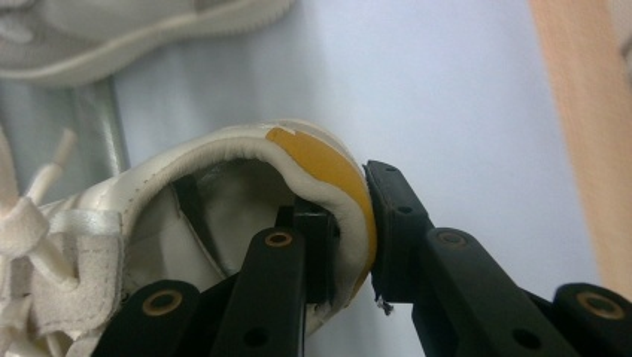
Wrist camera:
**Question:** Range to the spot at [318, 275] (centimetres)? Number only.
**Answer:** 8

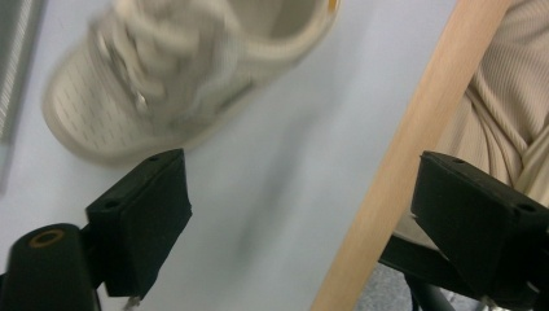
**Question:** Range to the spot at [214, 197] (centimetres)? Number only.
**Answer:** 18

